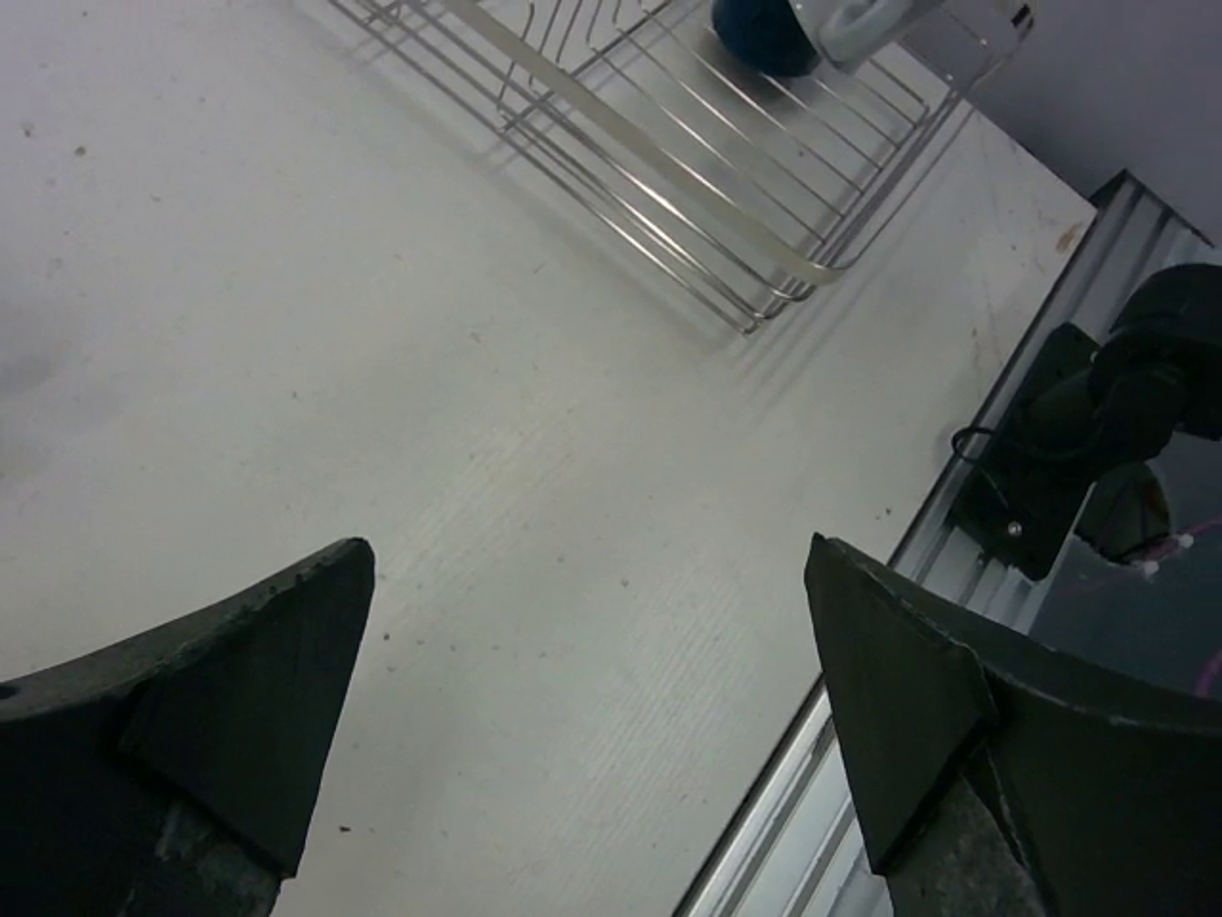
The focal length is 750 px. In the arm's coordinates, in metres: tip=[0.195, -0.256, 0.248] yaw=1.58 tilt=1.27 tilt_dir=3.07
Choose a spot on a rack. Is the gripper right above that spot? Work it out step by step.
Rack: at (749, 182)
Where the gripper would land: (471, 709)
Error right in the picture ≈ 0.161 m
Error up in the picture ≈ 0.353 m
Picture right, in the arm's axes = (cos(yaw), sin(yaw)) = (cos(1.58), sin(1.58)) = (-0.009, 1.000)
Picture up, in the arm's axes = (-sin(yaw), cos(yaw)) = (-1.000, -0.009)
Move = error right × picture right + error up × picture up = 0.161 × (-0.009, 1.000) + 0.353 × (-1.000, -0.009) = (-0.354, 0.158) m
Goal = tip + move = (0.195, -0.256) + (-0.354, 0.158) = (-0.159, -0.098) m
Length of the move = √((-0.354)² + 0.158²) = 0.388 m
Lined up (within 0.02 m)? 0.388 ≥ 0.02, so no
